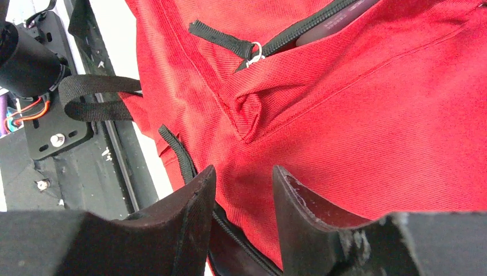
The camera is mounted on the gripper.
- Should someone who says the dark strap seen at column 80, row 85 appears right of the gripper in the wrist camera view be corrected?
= yes
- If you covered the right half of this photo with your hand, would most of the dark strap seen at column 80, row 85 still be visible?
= yes
